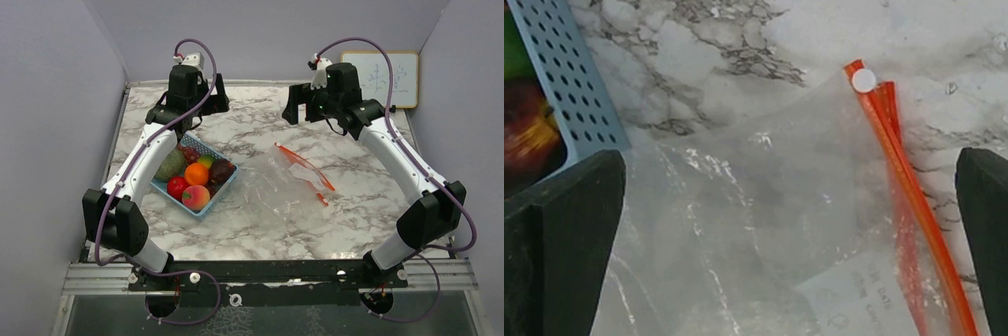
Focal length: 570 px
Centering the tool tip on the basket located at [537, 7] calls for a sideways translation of 8 inches left.
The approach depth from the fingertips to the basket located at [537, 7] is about 9 inches.
